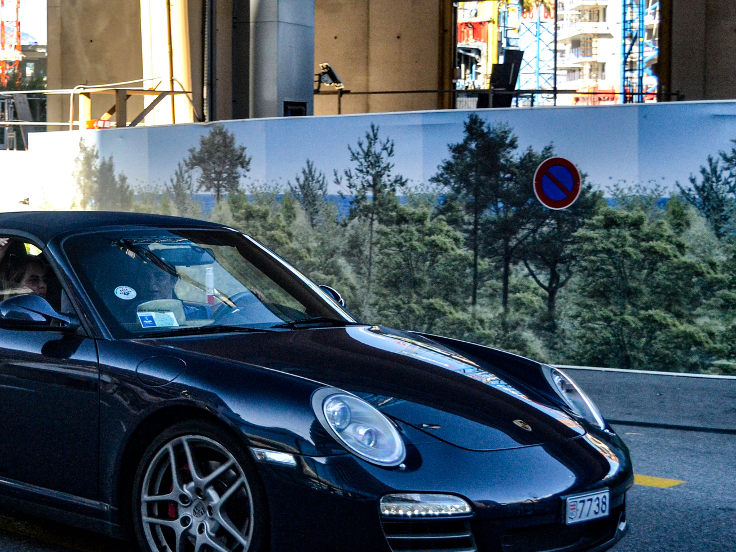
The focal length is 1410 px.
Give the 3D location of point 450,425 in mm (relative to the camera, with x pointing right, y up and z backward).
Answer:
(273, -495, -4699)

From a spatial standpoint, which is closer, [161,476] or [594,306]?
[161,476]

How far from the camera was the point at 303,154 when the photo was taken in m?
12.6

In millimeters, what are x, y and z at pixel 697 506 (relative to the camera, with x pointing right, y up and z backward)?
(1542, -1082, -6742)

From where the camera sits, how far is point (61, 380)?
203 inches

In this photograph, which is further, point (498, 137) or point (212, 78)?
point (212, 78)

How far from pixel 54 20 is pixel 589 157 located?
779 inches

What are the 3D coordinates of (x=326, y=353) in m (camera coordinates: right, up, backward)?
(-0.15, -0.28, -5.14)

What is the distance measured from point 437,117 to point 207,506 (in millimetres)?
7512

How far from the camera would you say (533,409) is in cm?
503

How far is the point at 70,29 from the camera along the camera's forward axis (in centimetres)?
2852

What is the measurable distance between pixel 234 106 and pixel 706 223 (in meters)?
13.0

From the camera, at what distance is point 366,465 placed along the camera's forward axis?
4.47 meters

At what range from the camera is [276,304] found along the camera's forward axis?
5.77 metres

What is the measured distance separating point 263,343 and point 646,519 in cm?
220

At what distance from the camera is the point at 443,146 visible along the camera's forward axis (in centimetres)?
1184

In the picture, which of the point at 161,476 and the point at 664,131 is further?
the point at 664,131

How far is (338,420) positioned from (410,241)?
24.6 ft

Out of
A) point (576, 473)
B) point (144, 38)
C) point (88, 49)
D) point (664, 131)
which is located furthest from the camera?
point (88, 49)

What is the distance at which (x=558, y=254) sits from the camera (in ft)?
37.4

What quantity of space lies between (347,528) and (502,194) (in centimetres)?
742

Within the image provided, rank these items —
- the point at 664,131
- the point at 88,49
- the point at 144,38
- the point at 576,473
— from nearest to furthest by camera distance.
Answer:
1. the point at 576,473
2. the point at 664,131
3. the point at 144,38
4. the point at 88,49

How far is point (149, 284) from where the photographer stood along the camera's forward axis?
17.8 ft
